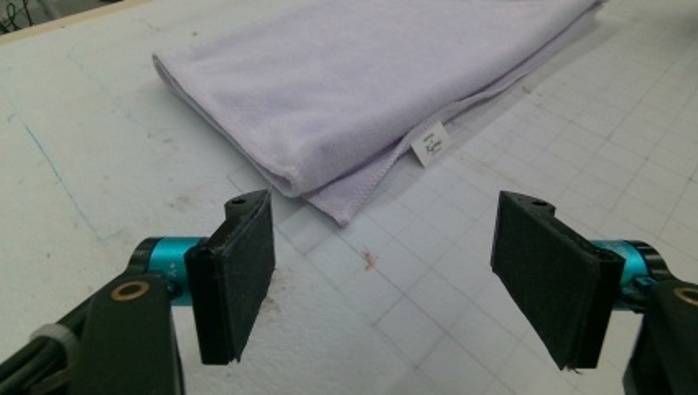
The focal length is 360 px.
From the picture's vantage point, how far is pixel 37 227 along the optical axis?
184 millimetres

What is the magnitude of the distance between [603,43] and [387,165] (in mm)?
260

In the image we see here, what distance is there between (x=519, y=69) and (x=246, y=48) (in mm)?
214

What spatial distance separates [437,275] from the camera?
0.554ft

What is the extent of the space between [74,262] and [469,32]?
0.324 metres

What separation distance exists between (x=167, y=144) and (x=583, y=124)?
27.5cm

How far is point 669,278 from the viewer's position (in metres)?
0.073

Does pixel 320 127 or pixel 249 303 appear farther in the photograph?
pixel 320 127

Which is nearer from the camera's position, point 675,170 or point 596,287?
point 596,287

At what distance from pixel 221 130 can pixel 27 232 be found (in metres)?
0.111

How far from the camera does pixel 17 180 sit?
0.205 meters

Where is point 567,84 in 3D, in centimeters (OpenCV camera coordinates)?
(16.5, -8.6, 26.9)

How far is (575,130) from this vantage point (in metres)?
0.236

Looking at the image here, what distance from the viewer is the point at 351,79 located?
0.256m

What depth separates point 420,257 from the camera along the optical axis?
0.575 ft

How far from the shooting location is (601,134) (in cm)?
23.5

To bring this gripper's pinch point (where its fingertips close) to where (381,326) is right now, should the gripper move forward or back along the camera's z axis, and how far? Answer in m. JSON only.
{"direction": "forward", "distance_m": 0.040}

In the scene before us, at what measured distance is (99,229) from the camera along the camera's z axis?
184mm

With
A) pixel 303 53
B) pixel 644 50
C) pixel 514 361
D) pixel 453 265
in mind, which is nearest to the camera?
pixel 514 361

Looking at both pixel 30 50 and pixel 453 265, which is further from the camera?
pixel 30 50

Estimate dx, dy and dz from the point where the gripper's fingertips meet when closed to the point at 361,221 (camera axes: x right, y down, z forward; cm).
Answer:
(-0.3, 0.5, 7.6)

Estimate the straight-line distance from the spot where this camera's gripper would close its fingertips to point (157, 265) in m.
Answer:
0.063

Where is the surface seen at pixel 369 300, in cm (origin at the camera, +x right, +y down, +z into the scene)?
(0.9, 4.6, 16.1)

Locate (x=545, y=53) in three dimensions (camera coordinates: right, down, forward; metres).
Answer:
(0.164, -0.121, 0.297)

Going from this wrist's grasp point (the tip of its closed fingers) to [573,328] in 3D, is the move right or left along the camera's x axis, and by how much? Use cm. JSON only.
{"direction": "right", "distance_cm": 3.6}

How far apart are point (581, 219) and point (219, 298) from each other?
0.192 meters

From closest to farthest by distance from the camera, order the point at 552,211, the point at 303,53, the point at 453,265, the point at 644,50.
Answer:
the point at 552,211, the point at 453,265, the point at 303,53, the point at 644,50
